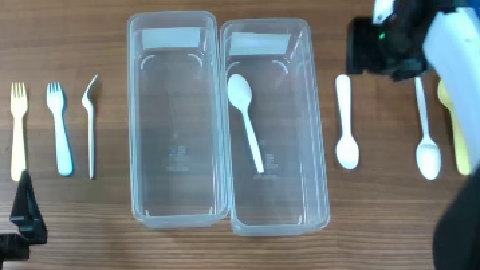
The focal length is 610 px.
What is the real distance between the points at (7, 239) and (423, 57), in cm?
55.3
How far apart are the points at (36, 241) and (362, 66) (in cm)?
45.6
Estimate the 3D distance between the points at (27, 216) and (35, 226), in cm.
2.2
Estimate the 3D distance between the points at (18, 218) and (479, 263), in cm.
45.9
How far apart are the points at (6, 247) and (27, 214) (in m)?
0.045
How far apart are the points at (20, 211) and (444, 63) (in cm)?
46.4
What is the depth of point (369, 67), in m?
0.769
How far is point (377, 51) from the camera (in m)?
0.756
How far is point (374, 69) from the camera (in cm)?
76.9
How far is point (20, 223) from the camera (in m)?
0.693
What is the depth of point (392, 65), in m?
0.761
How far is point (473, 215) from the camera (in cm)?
47.4
